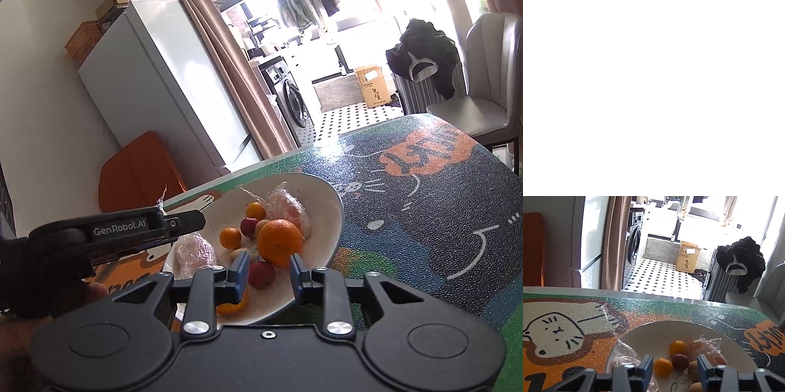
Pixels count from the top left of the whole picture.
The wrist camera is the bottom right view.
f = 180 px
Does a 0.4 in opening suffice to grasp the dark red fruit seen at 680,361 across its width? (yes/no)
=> no
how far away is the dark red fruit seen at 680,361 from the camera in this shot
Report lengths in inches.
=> around 9.2 in
